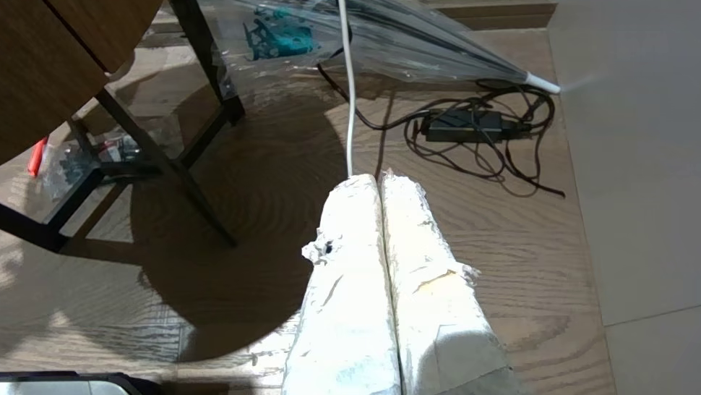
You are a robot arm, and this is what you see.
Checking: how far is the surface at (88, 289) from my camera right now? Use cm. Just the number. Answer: 67.4
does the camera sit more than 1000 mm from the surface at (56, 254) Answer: No.
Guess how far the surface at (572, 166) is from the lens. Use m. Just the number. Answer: 0.700
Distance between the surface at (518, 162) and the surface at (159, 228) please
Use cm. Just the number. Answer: 55.8
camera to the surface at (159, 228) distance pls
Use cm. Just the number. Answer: 70.1
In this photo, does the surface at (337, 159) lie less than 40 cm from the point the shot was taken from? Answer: No.
